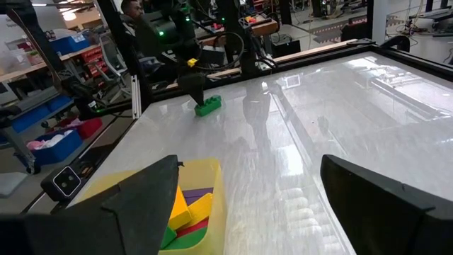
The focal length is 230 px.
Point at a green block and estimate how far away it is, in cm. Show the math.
Location: (213, 103)
Edges: (195, 113), (220, 99)
Size in pixels = sqrt((220 - 195)^2 + (113 - 99)^2) = 29 px
True size: about 7.5 cm
Depth = focal length * true size / size in pixels = 230 * 7.5 / 29 = 59.5 cm
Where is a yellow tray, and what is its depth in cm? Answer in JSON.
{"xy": [200, 173], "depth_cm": 30.5}
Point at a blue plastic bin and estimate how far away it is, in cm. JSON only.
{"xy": [68, 44], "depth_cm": 307.5}
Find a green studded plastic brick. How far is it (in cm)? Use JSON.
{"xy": [170, 236], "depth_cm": 23.7}
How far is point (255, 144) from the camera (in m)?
0.43
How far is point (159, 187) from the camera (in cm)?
8.5
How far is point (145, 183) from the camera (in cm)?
7.7
